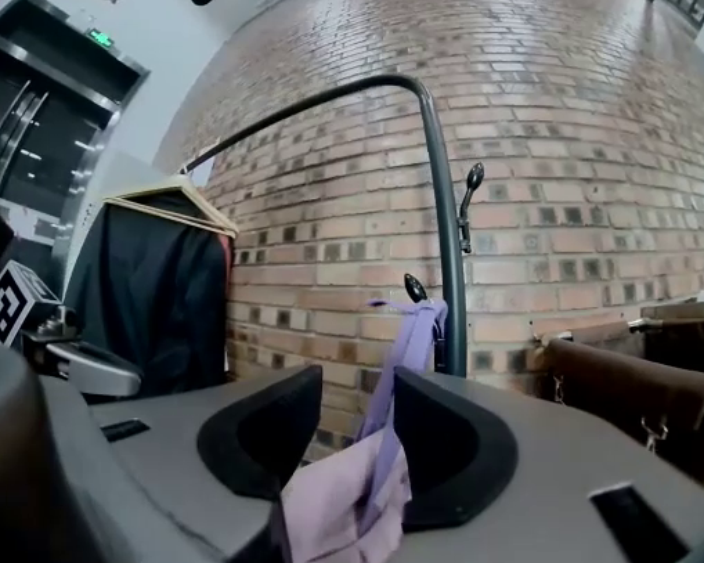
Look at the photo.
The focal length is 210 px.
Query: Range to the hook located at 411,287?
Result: 23.8 cm.
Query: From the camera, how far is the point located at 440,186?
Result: 23.5 cm.
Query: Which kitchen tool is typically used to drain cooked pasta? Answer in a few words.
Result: A colander
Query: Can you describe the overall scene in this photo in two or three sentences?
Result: A gripper with black fingers is in front of a dark metal rack that stands by a brick wall. A purple fabric item with straps hangs from the rack near the fingers, and dark clothing hangs on the left. Dark doors with a lit green sign above them are at the upper left, and something brown and leathery is at the right.
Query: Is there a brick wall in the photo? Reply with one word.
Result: Yes
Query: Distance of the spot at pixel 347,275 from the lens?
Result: 52.9 cm.
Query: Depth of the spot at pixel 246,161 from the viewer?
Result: 76.3 cm.
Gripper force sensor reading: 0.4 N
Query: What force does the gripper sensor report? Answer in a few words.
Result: 0.4 N
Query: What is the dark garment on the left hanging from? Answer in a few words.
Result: A light-coloured hanger
